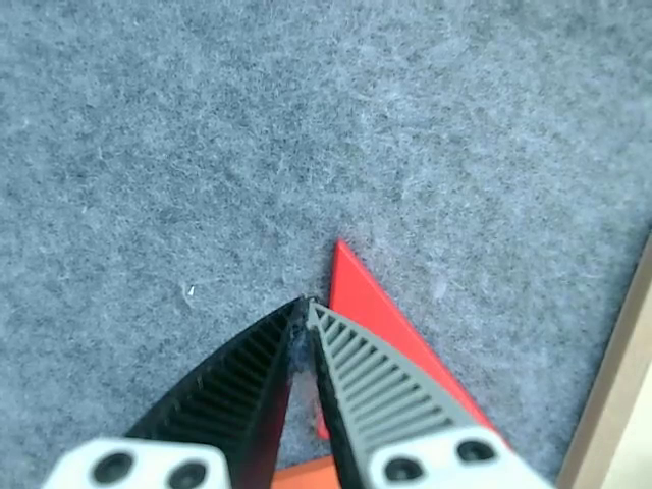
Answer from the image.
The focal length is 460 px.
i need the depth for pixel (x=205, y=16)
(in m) 0.148 m
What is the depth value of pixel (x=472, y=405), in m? 0.157 m
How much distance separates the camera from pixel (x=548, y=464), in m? 0.162 m
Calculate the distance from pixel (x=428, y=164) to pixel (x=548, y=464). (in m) 0.113 m
